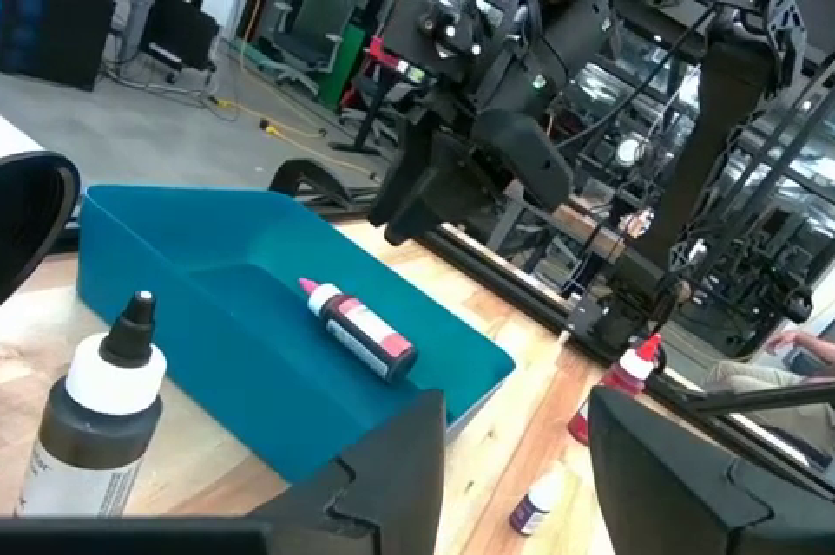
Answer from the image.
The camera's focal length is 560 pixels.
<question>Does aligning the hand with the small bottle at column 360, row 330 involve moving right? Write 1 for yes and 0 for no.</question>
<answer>0</answer>
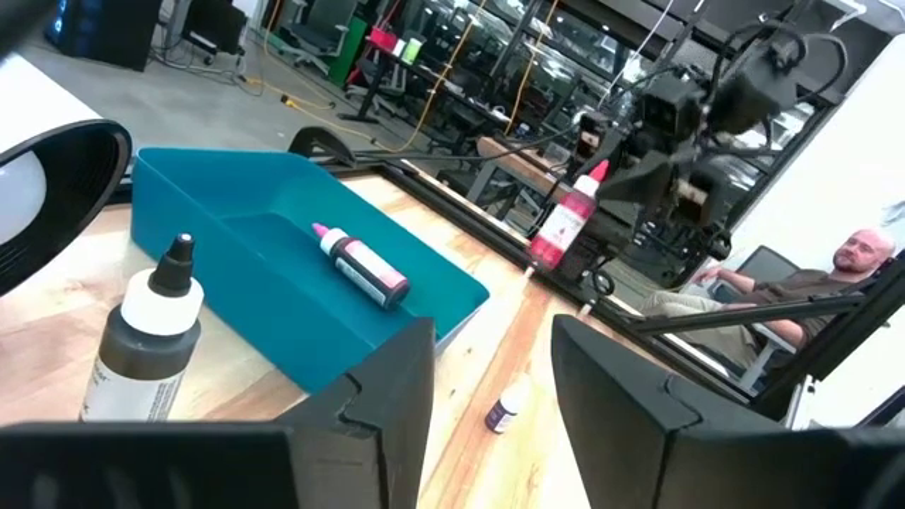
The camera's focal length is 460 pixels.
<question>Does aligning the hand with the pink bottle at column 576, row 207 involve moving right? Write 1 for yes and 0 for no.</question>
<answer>1</answer>
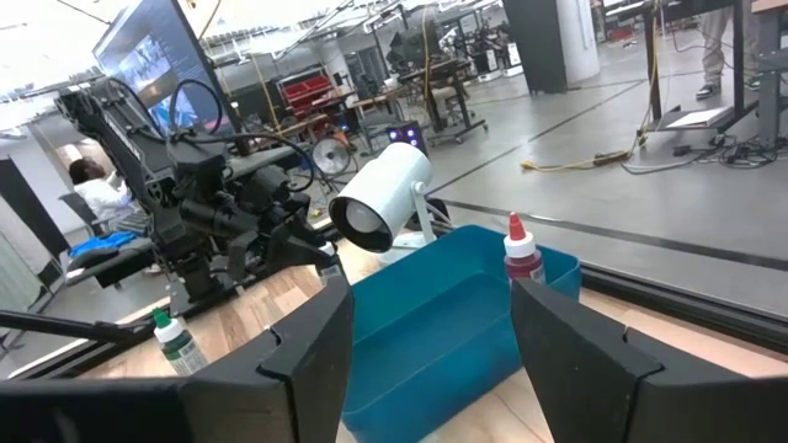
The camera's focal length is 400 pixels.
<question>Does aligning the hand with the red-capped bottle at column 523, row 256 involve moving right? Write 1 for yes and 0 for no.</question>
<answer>1</answer>
